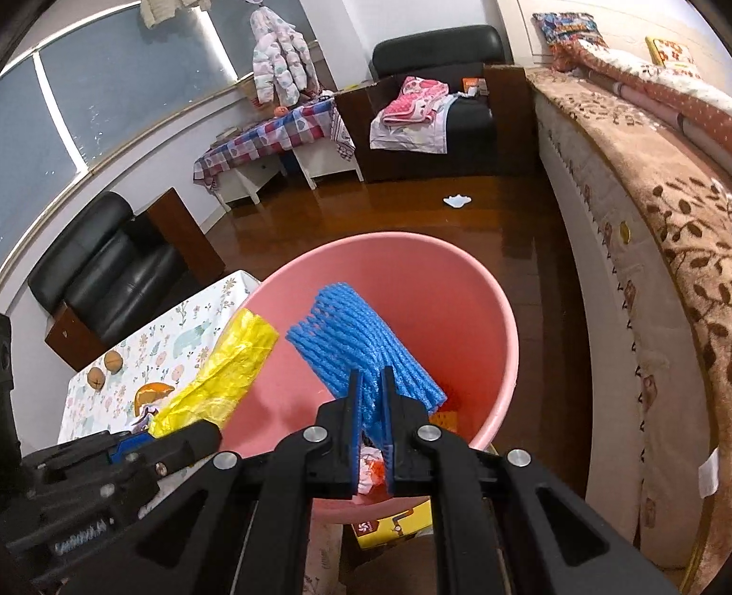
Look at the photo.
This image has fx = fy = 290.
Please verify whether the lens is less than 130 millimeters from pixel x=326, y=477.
yes

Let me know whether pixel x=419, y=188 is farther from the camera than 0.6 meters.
yes

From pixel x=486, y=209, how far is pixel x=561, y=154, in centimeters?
42.6 centimeters

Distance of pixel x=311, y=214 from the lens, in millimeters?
1531 millimeters

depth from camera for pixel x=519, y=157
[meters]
1.075 meters

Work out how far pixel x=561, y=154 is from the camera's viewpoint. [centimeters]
66.2 centimeters

